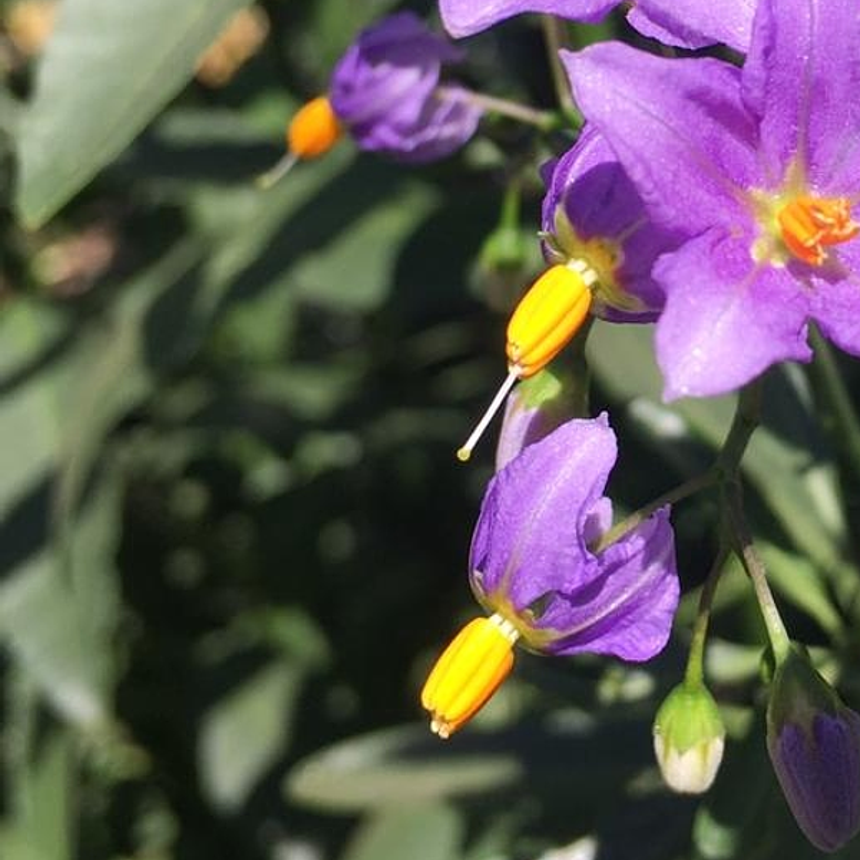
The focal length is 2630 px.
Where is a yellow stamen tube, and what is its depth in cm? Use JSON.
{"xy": [539, 330], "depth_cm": 13.9}
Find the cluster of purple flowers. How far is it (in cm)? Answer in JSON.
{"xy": [725, 131], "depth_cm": 14.0}
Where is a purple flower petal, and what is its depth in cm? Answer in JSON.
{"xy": [814, 48], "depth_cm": 13.8}
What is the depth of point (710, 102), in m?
0.138
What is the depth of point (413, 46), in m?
0.165
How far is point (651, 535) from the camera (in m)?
0.145
